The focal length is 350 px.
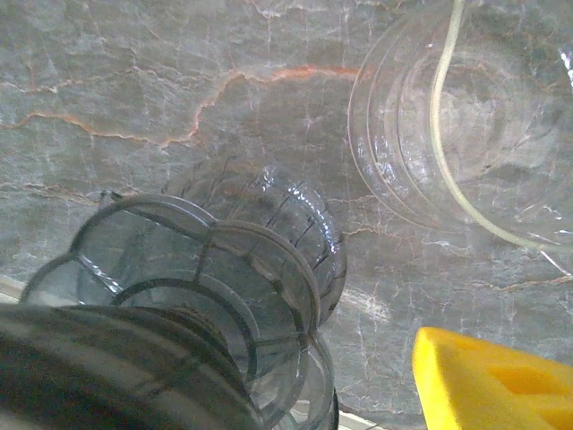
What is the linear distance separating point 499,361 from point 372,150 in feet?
0.43

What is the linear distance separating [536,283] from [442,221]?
2.53 inches

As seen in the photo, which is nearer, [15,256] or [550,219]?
[550,219]

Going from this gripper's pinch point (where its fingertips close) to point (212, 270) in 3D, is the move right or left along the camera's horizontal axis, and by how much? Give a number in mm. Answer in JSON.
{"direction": "left", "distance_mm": 23}

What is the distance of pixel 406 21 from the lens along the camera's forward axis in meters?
0.17

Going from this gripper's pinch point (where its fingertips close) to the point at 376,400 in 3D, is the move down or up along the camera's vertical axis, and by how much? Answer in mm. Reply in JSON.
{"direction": "down", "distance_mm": 83}

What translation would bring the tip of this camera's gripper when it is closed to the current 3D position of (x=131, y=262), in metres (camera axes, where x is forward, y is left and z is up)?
(0.008, 0.047, 0.020)

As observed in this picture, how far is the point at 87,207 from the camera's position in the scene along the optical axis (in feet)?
0.68

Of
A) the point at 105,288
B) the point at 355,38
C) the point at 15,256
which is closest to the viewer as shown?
the point at 105,288

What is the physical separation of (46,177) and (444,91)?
22.7cm

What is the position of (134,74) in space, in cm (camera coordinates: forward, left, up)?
(18.7, 8.4, 7.4)

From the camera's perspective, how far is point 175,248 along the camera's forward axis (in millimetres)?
102

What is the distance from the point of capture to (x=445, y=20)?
0.552 ft

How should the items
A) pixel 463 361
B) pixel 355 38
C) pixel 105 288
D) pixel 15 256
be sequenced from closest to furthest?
1. pixel 463 361
2. pixel 105 288
3. pixel 355 38
4. pixel 15 256

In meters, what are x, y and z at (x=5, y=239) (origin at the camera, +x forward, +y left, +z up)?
(0.216, 0.177, -0.017)

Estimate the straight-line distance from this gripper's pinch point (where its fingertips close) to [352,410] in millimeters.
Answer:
161

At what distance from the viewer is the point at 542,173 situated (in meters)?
0.18

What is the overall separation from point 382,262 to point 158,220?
0.440ft

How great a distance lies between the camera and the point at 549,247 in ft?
0.62

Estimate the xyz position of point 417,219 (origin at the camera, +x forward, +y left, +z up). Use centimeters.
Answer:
(19.1, -7.0, -0.4)

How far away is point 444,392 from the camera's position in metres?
0.08

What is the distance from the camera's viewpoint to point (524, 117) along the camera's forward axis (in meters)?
0.17

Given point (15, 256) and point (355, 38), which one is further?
point (15, 256)

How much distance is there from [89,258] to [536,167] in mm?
205

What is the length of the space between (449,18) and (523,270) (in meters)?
0.14

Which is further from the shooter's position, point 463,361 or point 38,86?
point 38,86

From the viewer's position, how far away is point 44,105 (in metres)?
0.20
